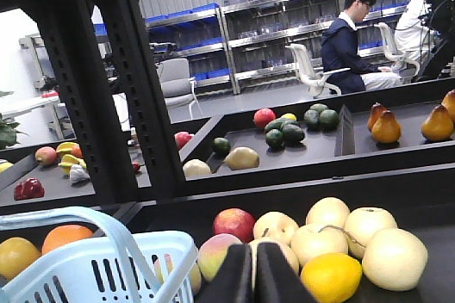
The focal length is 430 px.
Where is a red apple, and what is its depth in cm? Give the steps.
Pixel: (264, 116)
Edge pixels: (255, 124), (271, 110)
Apparent span = √((271 − 255)² + (124 − 110)²) = 21 px
Actual span ≈ 7.8 cm
Depth = focal length × actual span / apparent span = 430 × 7.8 / 21 = 159.7 cm
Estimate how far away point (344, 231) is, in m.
0.631
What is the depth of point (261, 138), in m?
1.454
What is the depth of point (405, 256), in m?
0.538
